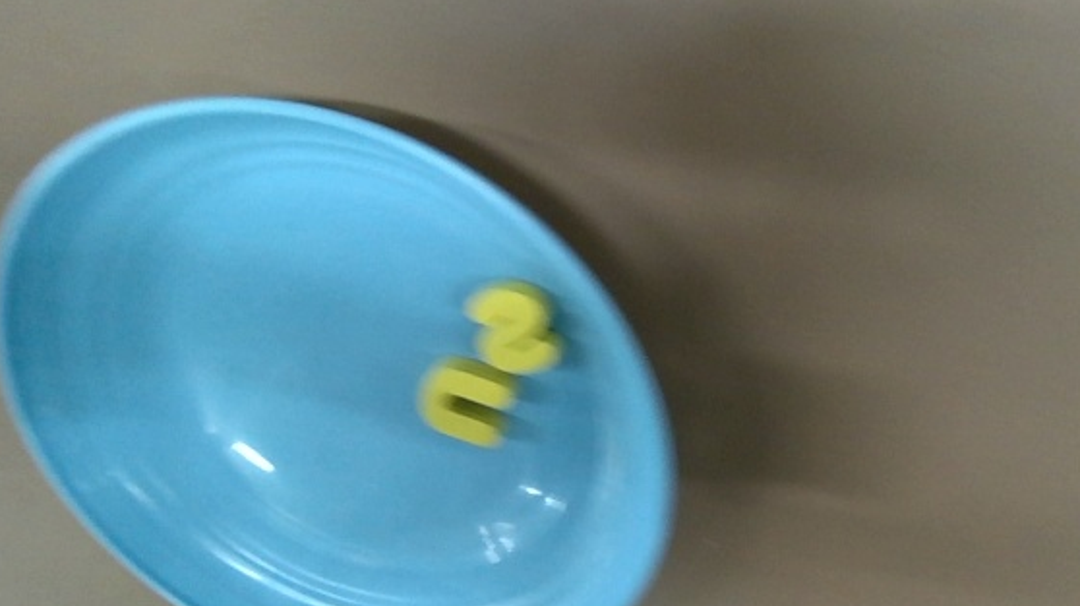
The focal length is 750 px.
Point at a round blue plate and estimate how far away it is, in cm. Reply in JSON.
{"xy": [157, 268], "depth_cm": 20.7}
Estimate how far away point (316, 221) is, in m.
0.195
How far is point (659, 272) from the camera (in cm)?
19.4
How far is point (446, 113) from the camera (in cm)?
18.2
